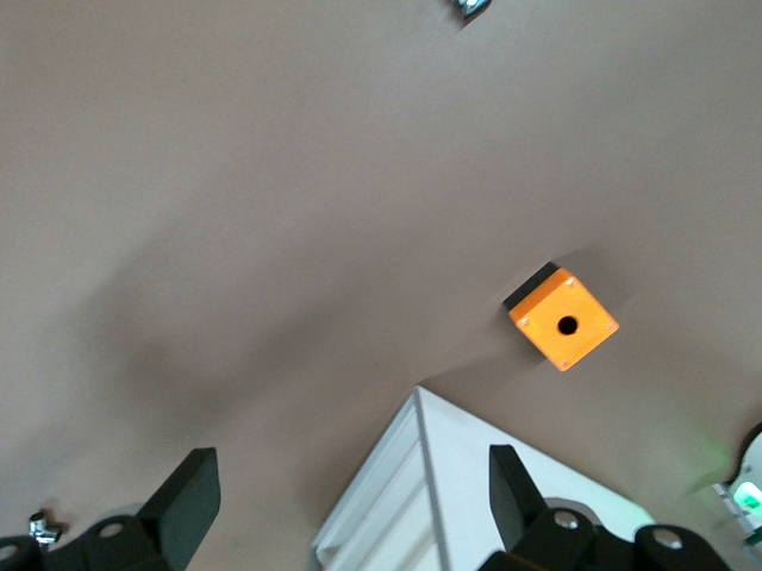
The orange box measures 9.5 cm across.
